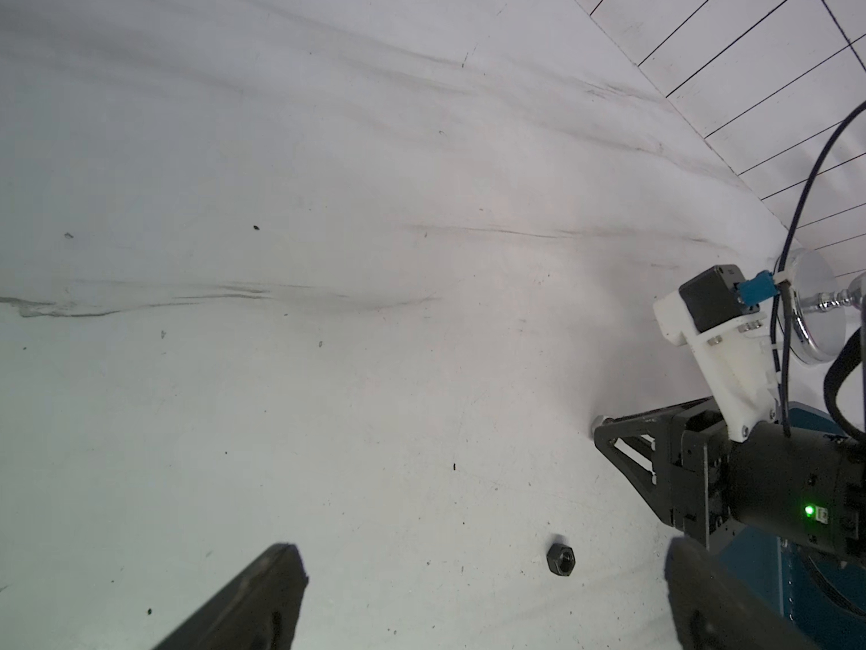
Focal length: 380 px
Is the tool tip left of the black nut at <562, 557>?
Yes.

After a 5 centimeters push forward along its pointing axis, is the end effector still shy of the black nut at <562, 557>?
Yes.

